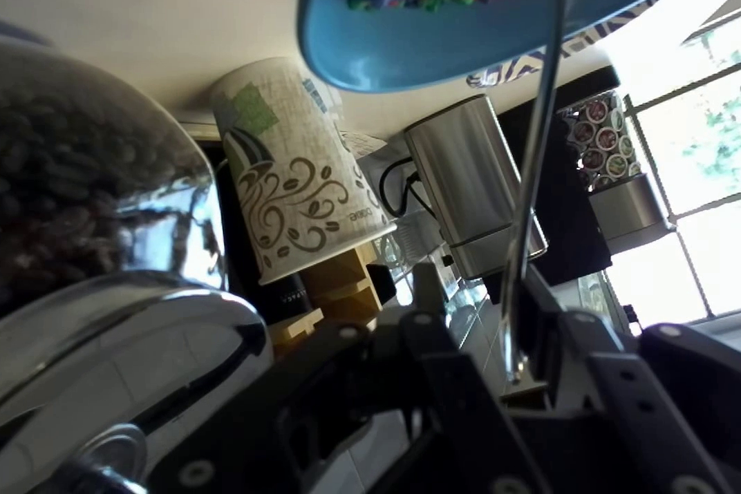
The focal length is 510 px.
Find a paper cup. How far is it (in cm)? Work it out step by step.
Location: (310, 204)
Edges: (247, 65), (329, 257)
Apparent size = sqrt((329 - 247)^2 + (257 - 65)^2) = 209 px
Real size ≈ 11.3 cm
Depth = focal length * real size / apparent size = 510 * 11.3 / 209 = 27.6 cm
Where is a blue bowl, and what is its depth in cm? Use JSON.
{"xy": [384, 50], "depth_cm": 16.9}
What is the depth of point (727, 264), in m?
3.715
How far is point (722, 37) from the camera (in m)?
3.469
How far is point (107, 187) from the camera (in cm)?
13.5
